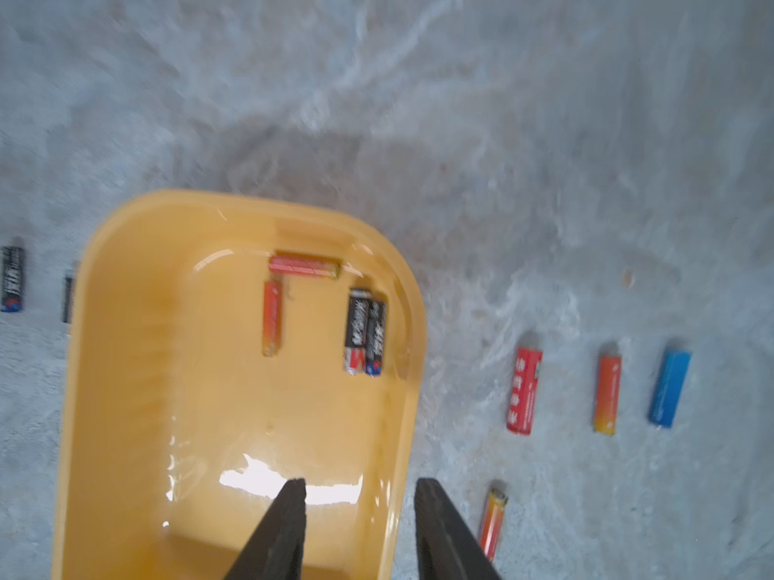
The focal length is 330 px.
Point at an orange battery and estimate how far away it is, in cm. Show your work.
Pixel: (611, 363)
Edges: (603, 433), (611, 355)
Apparent size = sqrt((611 - 603)^2 + (433 - 355)^2) = 78 px
True size: about 4.3 cm
Distance = focal length * true size / apparent size = 330 * 4.3 / 78 = 18.2 cm
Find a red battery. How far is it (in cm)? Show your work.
Pixel: (520, 413)
Edges: (517, 433), (530, 349)
Apparent size = sqrt((530 - 517)^2 + (433 - 349)^2) = 85 px
True size: about 4.7 cm
Distance = focal length * true size / apparent size = 330 * 4.7 / 85 = 18.2 cm
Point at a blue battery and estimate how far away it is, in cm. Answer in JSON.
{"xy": [672, 377], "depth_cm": 18.5}
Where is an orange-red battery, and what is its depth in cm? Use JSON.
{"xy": [272, 286], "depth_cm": 20.3}
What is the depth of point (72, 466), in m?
0.163
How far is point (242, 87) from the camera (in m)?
0.210
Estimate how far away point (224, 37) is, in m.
0.209
